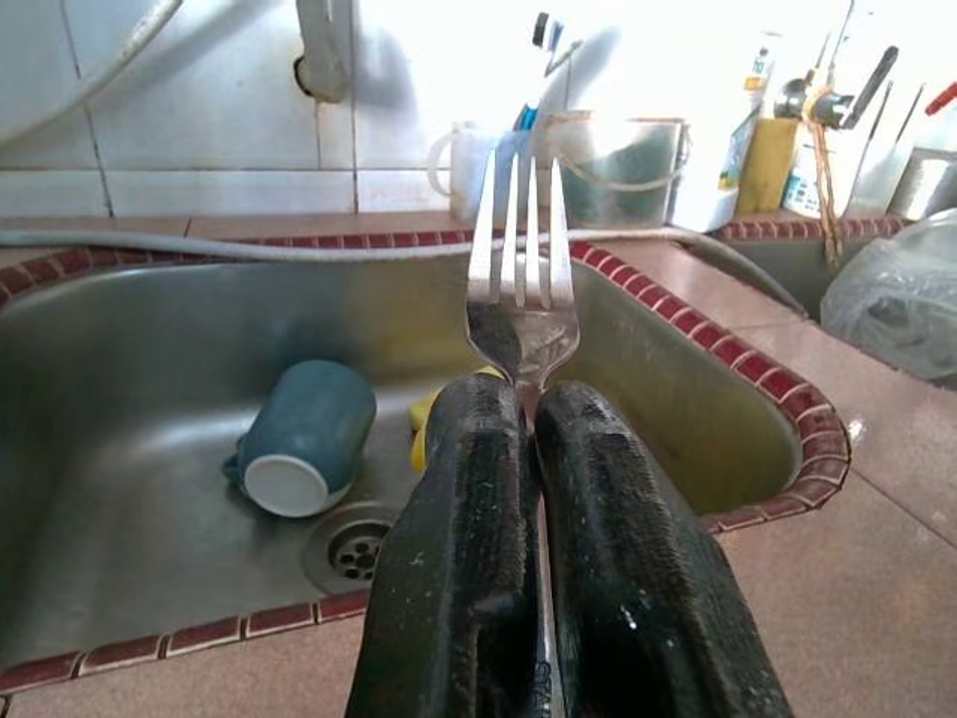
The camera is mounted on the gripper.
The true length of the blue cup, not its pixel size, is 4 inches.
The blue cup has a width of 3 inches.
The distance from the fork at <519, 320> to the blue cup at <293, 462> is 11 inches.
The camera sees the blue cup at a depth of 15 inches.
